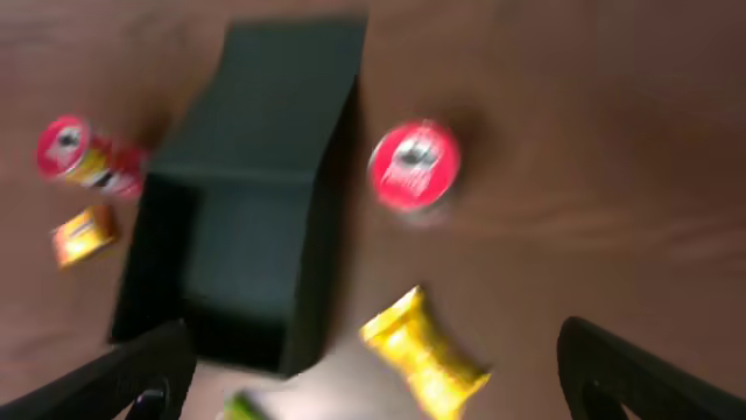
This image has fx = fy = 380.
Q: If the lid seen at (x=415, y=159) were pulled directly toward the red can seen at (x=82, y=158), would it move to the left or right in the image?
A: Left.
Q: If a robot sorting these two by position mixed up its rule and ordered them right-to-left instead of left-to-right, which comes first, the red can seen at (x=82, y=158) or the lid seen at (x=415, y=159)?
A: The lid.
